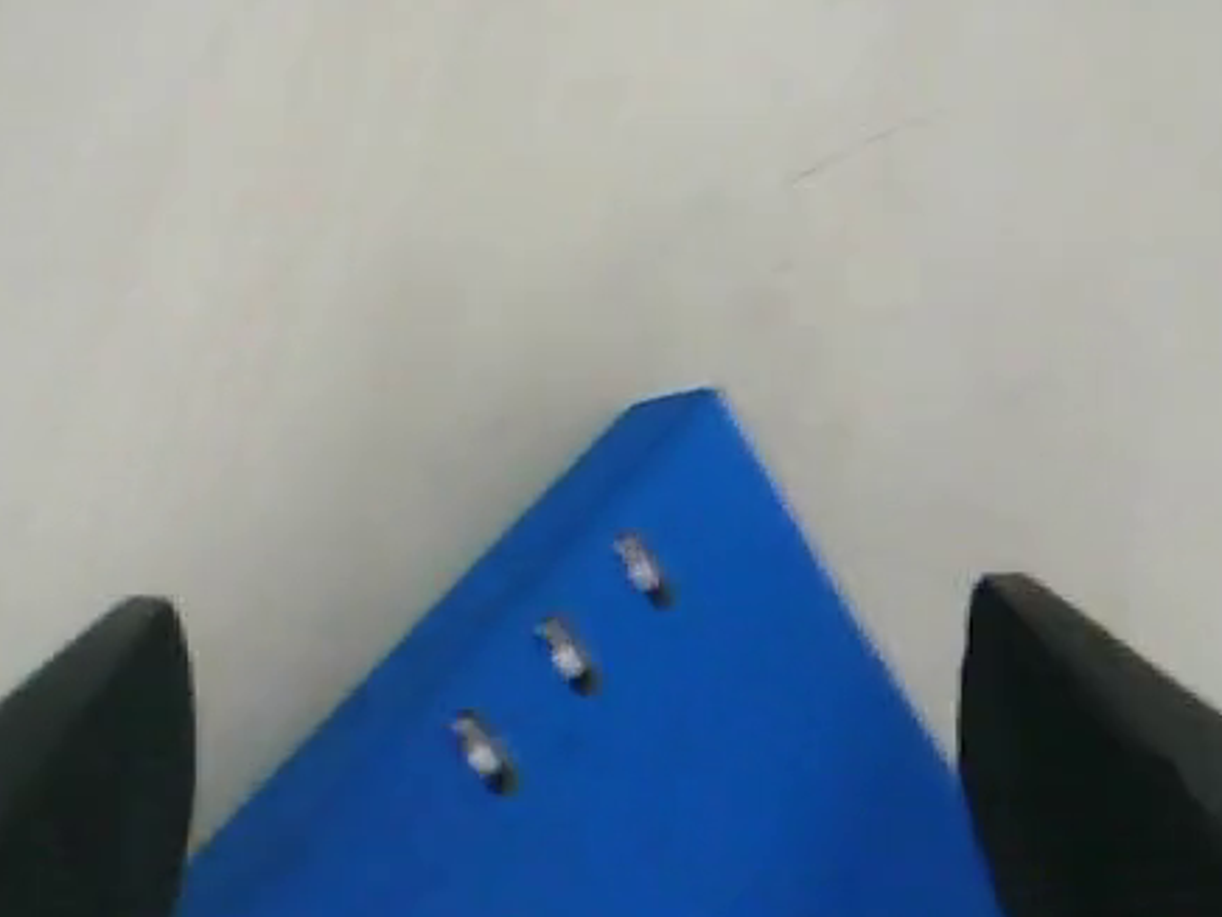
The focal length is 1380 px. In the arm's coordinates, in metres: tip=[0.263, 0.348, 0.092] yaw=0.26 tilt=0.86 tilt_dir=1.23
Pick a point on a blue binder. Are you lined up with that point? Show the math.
Blue binder: at (632, 797)
Going straight down, the gripper lands at: (171, 709)
Gap right in the image ≈ 0.065 m
Gap up in the image ≈ -0.011 m
Image right, in the arm's axes = (cos(yaw), sin(yaw)) = (cos(0.26), sin(0.26)) = (0.966, 0.257)
Image up, in the arm's axes = (-sin(yaw), cos(yaw)) = (-0.257, 0.966)
Move = gap right × image right + gap up × image up = 0.065 × (0.966, 0.257) + (-0.011) × (-0.257, 0.966) = (0.066, 0.006) m
New position = tip + move = (0.263, 0.348) + (0.066, 0.006) = (0.329, 0.354) m
Length of the move = √(0.066² + 0.006²) = 0.066 m
Lined up (within 0.02 m)? 0.066 ≥ 0.02, so no
